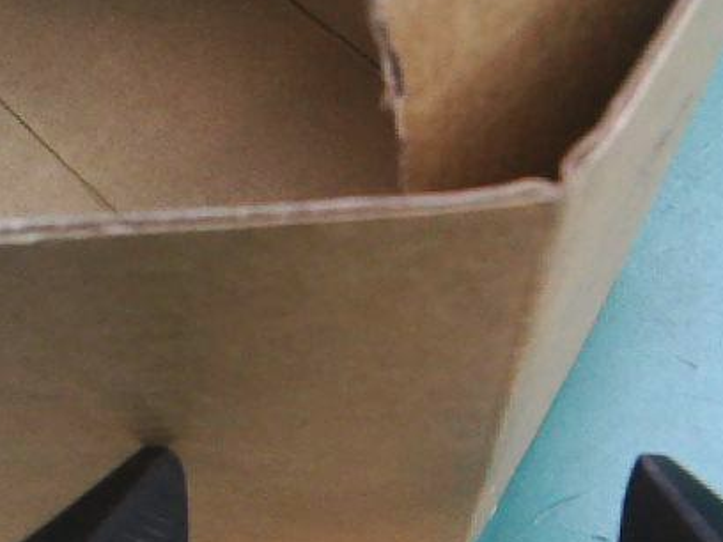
[INFO] camera-to-spot at (358, 146) distance: 10.7 inches
[INFO] the spot at (289, 330) ↔ the spot at (404, 319) distance: 0.5 inches
[INFO] depth to the spot at (656, 289): 10.1 inches
[INFO] foreground pick, the spot at (684, 183) vs the spot at (289, 330): the spot at (289, 330)
